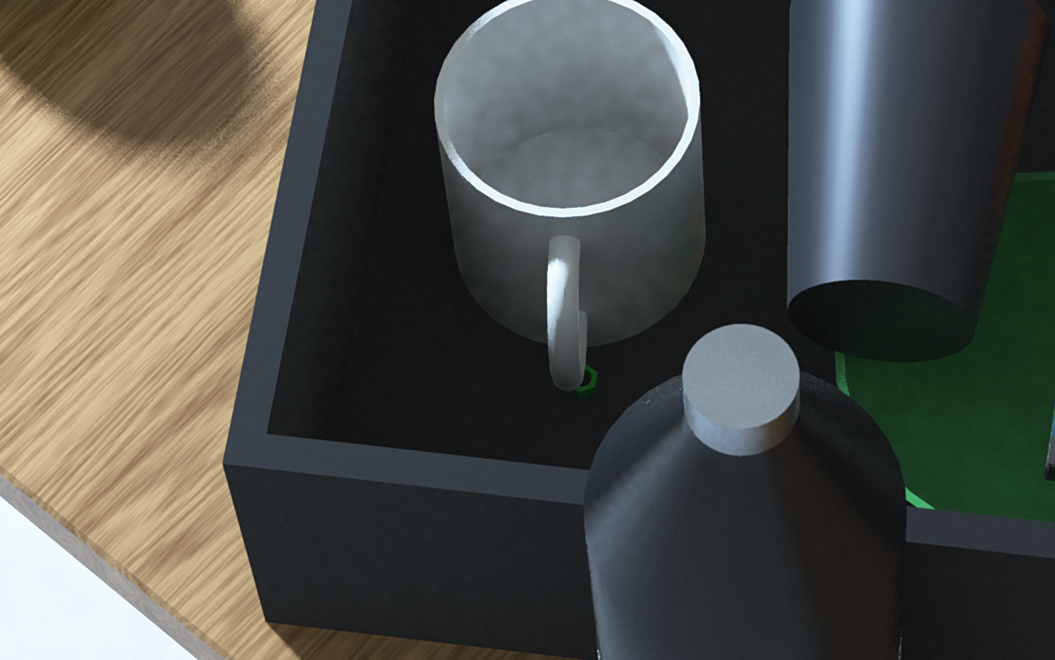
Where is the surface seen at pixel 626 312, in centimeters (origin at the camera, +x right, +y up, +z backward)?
(3.3, 0.6, -145.8)

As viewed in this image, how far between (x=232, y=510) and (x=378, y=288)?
94mm

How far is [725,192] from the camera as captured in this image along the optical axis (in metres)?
1.50

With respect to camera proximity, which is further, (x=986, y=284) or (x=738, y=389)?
(x=986, y=284)

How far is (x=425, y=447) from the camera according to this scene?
1459mm

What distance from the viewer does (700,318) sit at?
1.48m

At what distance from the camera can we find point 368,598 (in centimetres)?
140.6

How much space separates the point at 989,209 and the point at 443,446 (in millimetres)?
207

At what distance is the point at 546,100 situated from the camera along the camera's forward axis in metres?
1.49

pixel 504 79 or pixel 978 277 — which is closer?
pixel 978 277

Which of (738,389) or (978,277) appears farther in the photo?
(978,277)

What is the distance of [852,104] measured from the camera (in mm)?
1375

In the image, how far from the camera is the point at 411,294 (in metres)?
1.49

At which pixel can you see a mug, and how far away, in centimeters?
[566,145], 150.5 centimeters

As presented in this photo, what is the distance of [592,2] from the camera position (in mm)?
1434

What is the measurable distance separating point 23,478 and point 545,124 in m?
0.21

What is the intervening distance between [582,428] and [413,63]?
0.15 meters

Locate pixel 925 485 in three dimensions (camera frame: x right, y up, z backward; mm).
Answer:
(129, -51, -1423)
